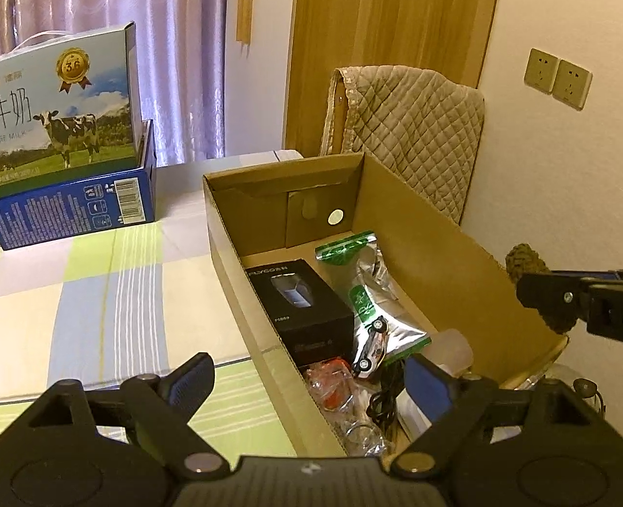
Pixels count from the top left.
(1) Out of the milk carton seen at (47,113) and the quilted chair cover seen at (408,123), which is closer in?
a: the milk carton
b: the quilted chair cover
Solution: a
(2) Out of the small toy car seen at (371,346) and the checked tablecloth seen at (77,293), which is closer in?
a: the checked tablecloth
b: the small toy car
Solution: b
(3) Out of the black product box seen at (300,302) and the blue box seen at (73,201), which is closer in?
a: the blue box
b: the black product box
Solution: b
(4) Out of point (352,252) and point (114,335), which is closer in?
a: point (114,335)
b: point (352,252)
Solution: a
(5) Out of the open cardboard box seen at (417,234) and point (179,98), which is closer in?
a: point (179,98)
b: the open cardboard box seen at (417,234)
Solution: b
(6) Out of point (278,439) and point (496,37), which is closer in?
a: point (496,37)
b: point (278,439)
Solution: b
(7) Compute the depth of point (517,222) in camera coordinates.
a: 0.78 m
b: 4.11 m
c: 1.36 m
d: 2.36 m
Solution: a
